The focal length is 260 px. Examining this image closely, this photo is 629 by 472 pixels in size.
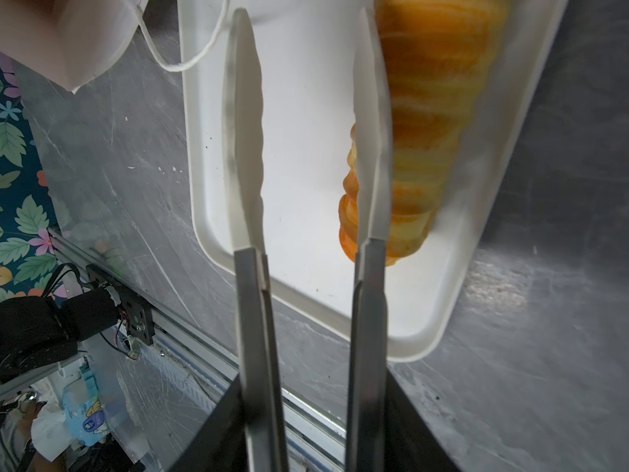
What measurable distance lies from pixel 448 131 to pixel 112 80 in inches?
13.76

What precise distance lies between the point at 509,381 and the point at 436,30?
169 millimetres

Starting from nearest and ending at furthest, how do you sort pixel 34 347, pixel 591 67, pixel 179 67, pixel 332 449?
pixel 591 67 → pixel 179 67 → pixel 332 449 → pixel 34 347

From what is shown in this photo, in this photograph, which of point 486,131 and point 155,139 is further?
point 155,139

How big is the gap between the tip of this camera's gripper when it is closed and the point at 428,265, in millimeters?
93

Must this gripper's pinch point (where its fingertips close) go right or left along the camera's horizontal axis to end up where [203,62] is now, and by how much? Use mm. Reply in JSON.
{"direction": "left", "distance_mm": 84}

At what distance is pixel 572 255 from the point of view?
11.9cm

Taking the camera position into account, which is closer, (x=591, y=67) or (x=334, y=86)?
(x=591, y=67)

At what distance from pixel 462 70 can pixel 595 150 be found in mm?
65

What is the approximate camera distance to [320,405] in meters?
0.243

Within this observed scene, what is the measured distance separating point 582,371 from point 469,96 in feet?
0.444

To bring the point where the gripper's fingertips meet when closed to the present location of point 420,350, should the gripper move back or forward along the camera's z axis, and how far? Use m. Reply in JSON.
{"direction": "forward", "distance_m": 0.064}

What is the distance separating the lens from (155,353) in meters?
0.418

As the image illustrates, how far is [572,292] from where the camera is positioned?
0.403ft

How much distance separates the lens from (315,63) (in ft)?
0.502

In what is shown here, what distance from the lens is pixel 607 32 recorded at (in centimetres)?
9.5

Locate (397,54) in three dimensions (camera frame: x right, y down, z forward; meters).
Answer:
(0.032, -0.066, 0.100)

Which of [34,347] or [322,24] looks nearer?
[322,24]

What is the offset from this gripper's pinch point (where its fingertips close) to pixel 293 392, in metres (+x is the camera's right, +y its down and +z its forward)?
(-0.019, 0.094, 0.165)

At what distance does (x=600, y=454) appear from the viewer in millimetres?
136

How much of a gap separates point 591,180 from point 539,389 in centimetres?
10.3

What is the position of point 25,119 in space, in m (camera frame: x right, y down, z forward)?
(-0.586, -0.222, 0.524)

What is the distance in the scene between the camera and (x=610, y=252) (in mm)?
112

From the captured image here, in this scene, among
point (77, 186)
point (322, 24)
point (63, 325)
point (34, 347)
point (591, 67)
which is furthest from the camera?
point (77, 186)

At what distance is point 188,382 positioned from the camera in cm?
37.8

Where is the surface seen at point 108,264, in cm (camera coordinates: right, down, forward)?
(-34.7, 4.4, 44.3)

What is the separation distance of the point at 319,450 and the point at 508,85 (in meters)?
0.304
